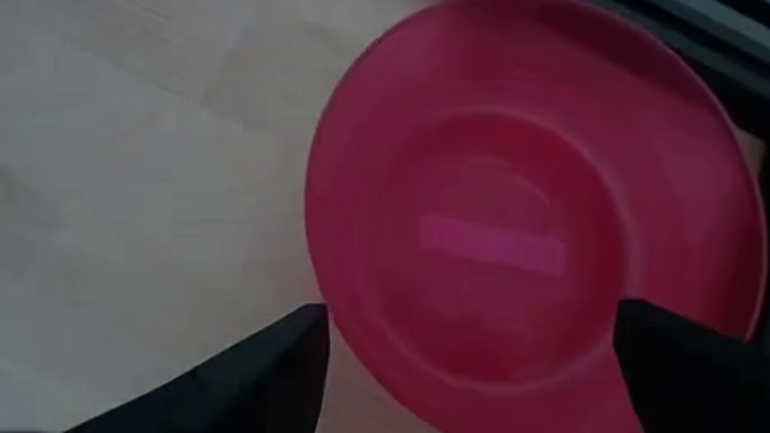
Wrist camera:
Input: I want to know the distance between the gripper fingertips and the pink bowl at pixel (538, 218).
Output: about 7.3 centimeters
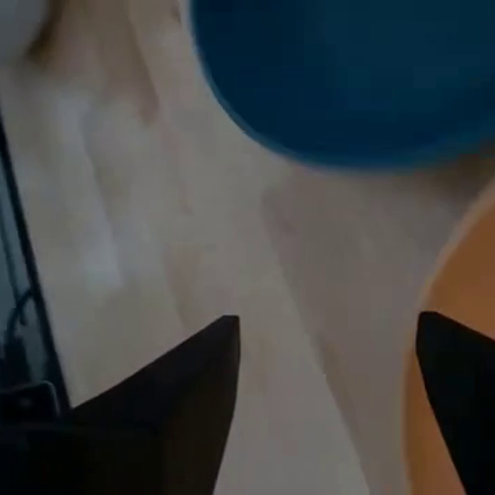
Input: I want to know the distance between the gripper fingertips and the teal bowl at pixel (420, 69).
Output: about 12.9 centimeters
